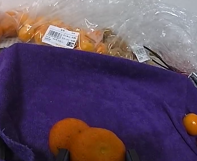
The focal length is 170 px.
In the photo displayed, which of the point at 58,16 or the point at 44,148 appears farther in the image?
the point at 58,16

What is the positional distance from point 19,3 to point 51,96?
0.234 metres

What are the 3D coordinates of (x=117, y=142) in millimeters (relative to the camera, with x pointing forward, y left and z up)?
(110, -13, -41)

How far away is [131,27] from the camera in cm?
35.5

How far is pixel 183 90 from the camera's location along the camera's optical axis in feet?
0.991

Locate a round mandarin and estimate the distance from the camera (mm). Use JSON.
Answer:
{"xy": [98, 155], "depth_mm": 99}

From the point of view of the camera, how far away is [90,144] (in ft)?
0.341

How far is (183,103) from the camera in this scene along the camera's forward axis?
281 mm

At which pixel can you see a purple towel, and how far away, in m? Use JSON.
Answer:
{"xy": [100, 94], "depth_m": 0.235}

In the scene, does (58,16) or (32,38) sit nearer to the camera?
(32,38)

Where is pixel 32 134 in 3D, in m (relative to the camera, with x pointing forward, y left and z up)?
(0.152, 0.064, -0.050)

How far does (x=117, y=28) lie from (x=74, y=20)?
92mm

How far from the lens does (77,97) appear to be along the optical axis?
215mm

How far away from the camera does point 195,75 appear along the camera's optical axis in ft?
1.043

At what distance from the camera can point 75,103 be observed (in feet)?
0.674

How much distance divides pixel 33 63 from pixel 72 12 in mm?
158

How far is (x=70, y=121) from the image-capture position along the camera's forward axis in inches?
5.62

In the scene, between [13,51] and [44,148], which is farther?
[13,51]

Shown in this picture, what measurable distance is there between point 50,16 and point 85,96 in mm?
179
